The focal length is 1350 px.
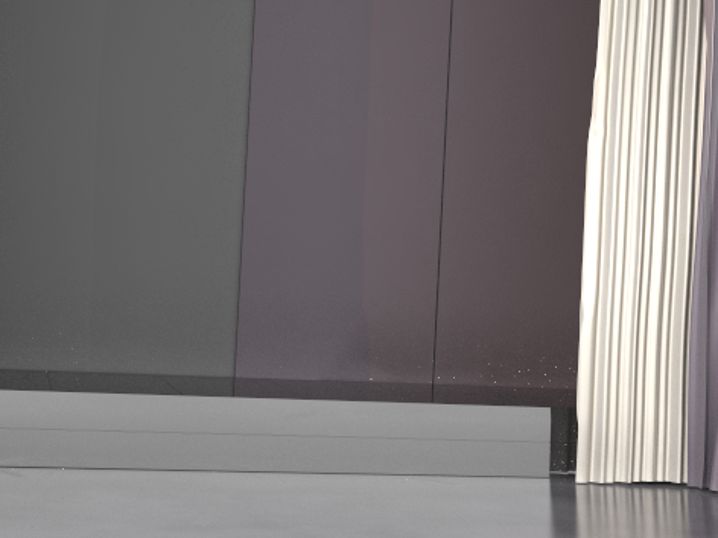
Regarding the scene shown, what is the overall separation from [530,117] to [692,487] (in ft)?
6.81

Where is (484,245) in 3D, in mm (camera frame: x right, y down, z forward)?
(628, -119, 6779)

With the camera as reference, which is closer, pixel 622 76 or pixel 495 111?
pixel 622 76

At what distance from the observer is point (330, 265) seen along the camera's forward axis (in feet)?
21.6

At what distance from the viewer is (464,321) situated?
6.76 m

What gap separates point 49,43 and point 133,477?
7.39 feet

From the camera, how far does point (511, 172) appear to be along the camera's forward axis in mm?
6814

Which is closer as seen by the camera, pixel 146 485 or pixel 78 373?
pixel 146 485

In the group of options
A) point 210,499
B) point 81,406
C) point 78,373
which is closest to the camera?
point 210,499

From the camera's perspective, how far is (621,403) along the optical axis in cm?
572

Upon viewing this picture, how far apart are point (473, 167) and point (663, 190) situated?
126 cm

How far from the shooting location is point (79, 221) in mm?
6301

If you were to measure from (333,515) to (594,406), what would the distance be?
5.18ft

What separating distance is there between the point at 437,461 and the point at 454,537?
4.46 feet

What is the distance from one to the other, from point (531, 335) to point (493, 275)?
0.36 m

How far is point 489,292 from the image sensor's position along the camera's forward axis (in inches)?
267

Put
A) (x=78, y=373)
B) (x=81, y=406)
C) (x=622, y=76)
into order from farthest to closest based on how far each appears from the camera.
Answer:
1. (x=78, y=373)
2. (x=622, y=76)
3. (x=81, y=406)

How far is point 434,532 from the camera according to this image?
4369 mm

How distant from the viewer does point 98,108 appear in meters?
6.32

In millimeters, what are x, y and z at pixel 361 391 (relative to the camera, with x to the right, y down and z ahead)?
(9, 549, 6069)

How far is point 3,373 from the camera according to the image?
19.6 feet

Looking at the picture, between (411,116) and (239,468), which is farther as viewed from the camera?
(411,116)

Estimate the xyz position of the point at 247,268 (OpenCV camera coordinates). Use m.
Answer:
(-0.54, 0.00, 6.48)
